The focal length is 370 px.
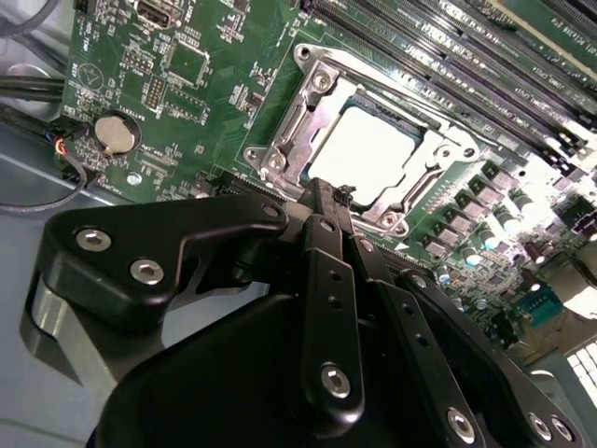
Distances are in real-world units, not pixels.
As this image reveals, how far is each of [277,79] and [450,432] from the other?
0.153m

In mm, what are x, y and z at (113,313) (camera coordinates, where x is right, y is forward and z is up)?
(-33, 66, -16)

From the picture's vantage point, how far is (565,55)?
15.6 centimetres

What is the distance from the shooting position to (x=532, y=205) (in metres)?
0.190

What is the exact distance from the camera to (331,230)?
0.120m

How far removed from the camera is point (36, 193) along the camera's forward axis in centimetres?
19.0

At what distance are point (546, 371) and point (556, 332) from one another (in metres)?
0.024

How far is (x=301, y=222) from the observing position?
0.123 metres

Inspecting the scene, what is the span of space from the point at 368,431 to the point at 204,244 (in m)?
0.053

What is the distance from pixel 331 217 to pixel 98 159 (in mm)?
144

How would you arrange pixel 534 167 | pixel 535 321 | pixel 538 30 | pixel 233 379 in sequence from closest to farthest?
pixel 233 379
pixel 538 30
pixel 534 167
pixel 535 321

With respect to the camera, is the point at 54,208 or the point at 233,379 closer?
the point at 233,379

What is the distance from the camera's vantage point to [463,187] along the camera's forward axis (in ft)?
0.641

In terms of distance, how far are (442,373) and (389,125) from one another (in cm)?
12.3

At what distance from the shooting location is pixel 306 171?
188 millimetres

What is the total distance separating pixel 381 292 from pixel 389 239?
0.414ft

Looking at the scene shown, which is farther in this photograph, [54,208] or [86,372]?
[54,208]

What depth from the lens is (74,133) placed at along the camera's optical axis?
182mm

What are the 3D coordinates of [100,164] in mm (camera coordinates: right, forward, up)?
(-109, 203, 32)

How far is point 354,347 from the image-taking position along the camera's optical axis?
7.2 centimetres

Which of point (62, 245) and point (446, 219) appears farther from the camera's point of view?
point (446, 219)

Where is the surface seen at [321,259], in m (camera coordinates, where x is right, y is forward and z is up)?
(0.006, 0.096, -0.010)

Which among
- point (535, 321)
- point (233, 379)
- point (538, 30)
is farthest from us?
point (535, 321)
